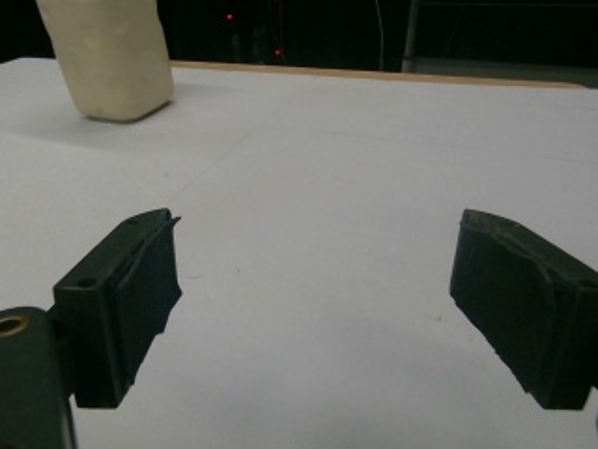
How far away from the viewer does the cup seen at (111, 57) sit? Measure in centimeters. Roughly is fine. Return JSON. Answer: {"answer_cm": 34}
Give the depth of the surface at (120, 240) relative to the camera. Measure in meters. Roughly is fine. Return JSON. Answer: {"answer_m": 0.08}
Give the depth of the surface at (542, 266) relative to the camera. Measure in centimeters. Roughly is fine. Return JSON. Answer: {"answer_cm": 7}
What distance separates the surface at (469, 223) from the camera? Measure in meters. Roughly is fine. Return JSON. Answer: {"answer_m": 0.09}
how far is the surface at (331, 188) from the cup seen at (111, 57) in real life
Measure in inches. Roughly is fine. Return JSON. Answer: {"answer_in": 9}
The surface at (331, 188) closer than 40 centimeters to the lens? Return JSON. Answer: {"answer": true}
